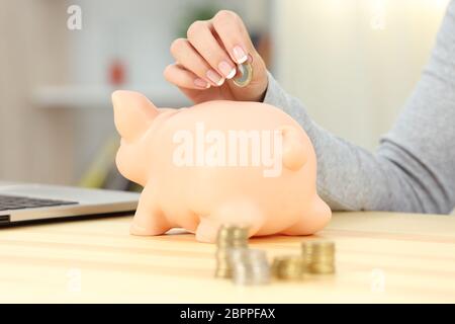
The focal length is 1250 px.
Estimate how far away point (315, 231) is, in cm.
118.8
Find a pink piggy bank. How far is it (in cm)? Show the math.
Pixel: (217, 168)
Opposite edges: (120, 146), (329, 209)
Apparent size = √((329 - 120)² + (209 - 146)²) = 218 px
Physical size ≈ 19.5 cm
Distance from the camera = focal length × physical size / apparent size = 1250 × 19.5 / 218 = 111.8 cm
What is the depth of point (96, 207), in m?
1.351
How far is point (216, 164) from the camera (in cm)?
110.3
